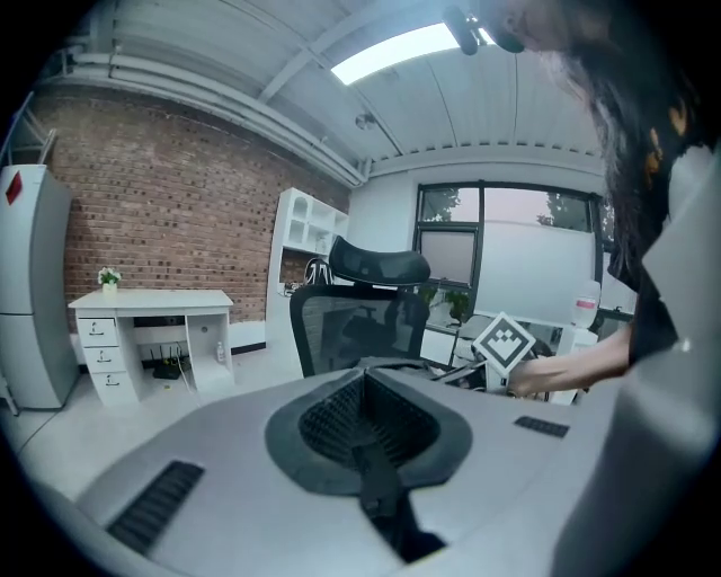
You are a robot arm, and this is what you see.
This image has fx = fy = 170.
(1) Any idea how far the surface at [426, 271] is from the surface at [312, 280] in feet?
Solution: around 4.5ft
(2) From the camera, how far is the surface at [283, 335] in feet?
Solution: around 5.4ft
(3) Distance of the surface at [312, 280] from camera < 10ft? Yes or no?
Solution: yes
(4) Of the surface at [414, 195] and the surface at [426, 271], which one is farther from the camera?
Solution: the surface at [414, 195]
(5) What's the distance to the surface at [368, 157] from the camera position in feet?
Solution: around 7.3ft
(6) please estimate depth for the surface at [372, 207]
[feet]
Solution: around 8.1ft
